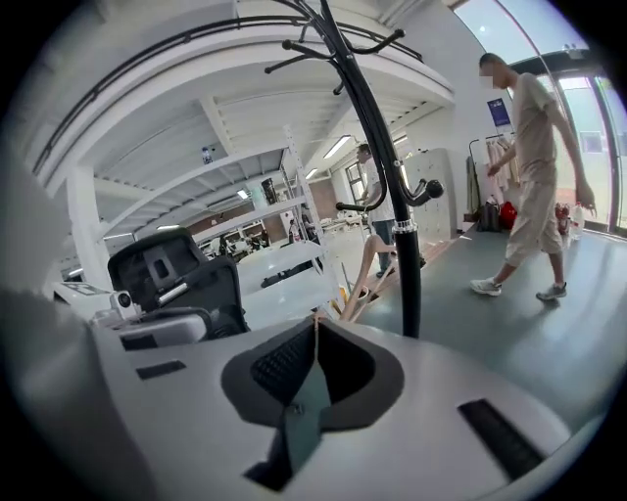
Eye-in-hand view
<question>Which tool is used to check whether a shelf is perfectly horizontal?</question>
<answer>A spirit level</answer>
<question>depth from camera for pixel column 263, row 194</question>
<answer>1.01 m from the camera.</answer>
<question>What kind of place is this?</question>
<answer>A large indoor workspace</answer>
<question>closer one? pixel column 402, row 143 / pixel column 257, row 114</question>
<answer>Pixel column 257, row 114 is closer.</answer>
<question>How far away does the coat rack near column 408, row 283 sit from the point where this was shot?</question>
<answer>Roughly 0.31 m.</answer>
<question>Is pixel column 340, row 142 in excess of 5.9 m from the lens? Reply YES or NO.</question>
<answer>NO</answer>
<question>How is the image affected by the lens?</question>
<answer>Strong fisheye distortion with dark corners</answer>
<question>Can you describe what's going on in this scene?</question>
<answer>A person in light clothes walks across a smooth floor near bright glass doors, while another person stands further back. A black stand with curved hooks rises in the middle, with a dark office chair and white metal shelving to the left. Part of the gripper fills the bottom of the view.</answer>
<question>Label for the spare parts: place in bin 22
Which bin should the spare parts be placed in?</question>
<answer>The spare parts should go in bin 22.</answer>
